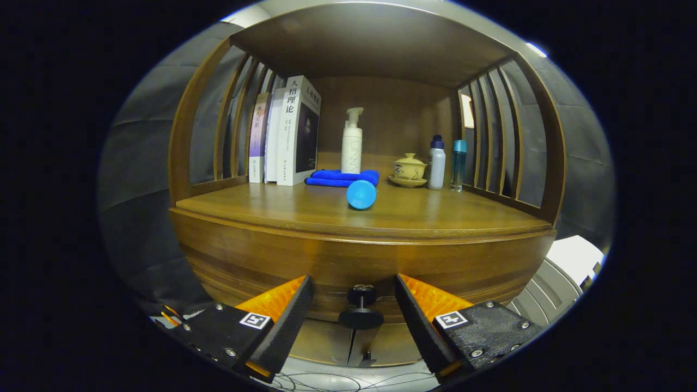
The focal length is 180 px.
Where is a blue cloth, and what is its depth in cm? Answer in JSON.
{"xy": [325, 177], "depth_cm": 34.3}
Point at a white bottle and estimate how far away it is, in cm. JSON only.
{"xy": [352, 142], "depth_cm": 35.7}
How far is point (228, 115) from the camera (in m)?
0.248
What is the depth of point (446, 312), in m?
0.073
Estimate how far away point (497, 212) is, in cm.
19.1
